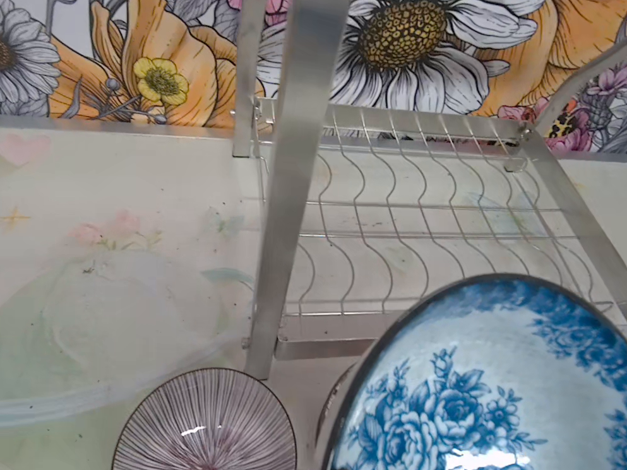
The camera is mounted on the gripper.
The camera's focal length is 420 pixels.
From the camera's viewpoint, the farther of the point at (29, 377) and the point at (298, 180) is the point at (29, 377).
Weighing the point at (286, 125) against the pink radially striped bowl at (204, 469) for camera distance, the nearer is the point at (286, 125).
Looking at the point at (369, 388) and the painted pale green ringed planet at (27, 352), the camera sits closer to the point at (369, 388).
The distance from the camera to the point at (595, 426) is 0.13 m.
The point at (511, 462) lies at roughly 0.14 m from the camera.
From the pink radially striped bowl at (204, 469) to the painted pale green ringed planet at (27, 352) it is 0.17 m.
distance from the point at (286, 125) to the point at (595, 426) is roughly 0.15 m
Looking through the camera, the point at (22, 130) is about 0.49 m away.
